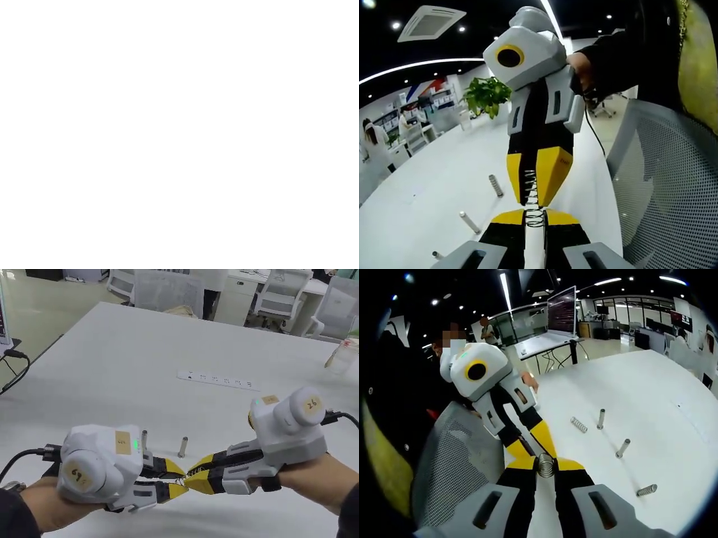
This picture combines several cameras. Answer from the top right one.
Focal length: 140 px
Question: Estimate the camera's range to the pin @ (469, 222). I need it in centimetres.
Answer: 17.9cm.

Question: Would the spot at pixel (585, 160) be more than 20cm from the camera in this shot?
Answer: yes

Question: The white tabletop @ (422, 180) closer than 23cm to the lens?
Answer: no

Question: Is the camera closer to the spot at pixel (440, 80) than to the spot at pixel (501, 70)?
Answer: no

